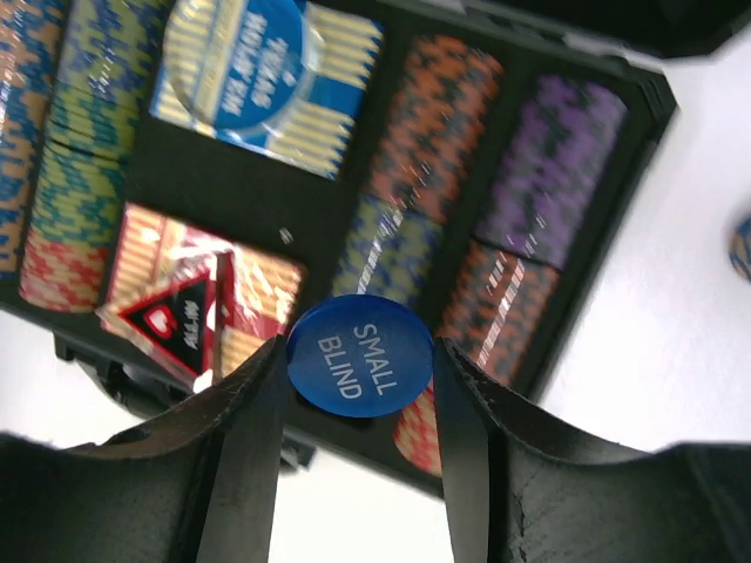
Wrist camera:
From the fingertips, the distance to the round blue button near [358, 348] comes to 0.5 centimeters.
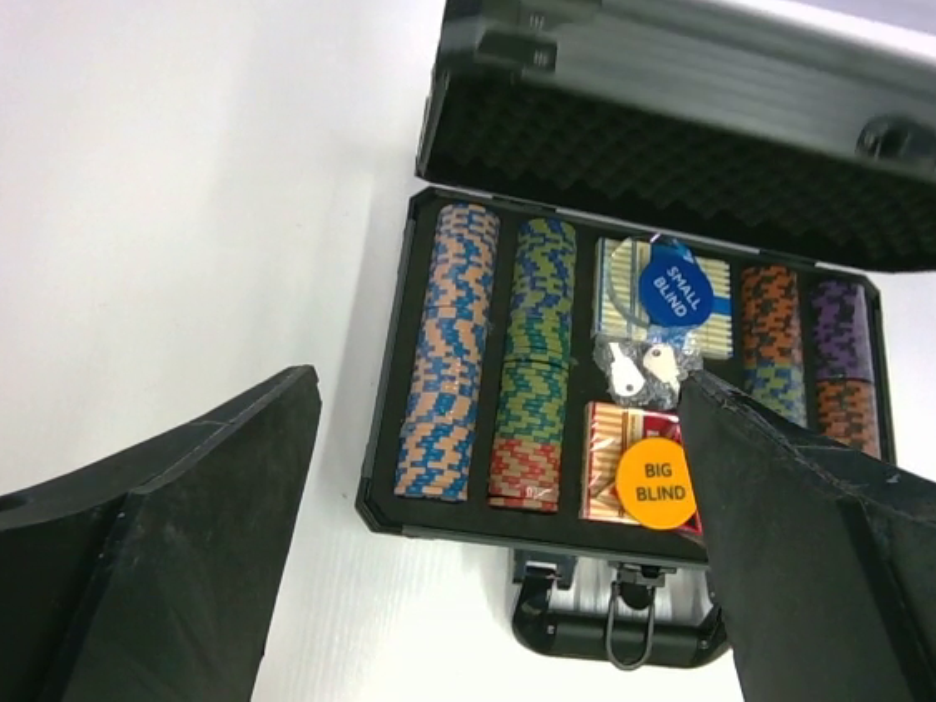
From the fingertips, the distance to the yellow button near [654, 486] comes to 23.4 centimeters.
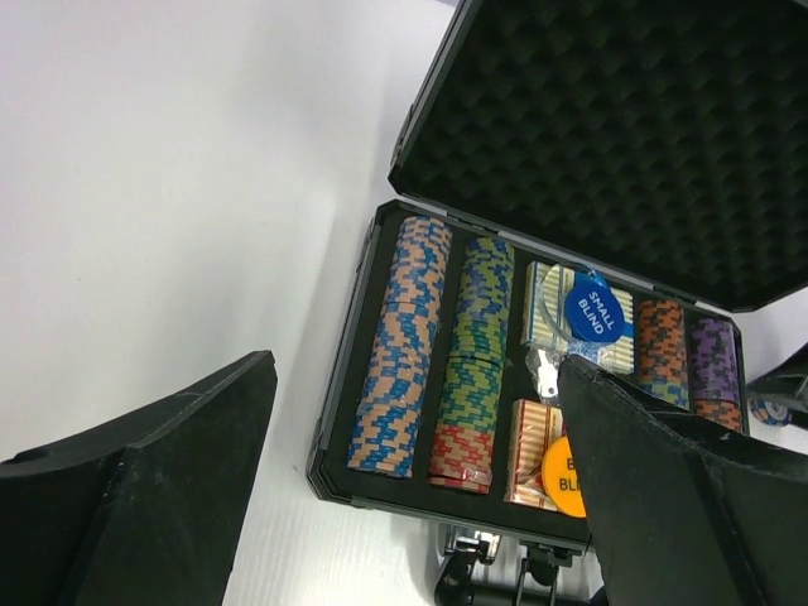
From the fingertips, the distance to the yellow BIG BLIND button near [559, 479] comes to 19.7 centimeters.
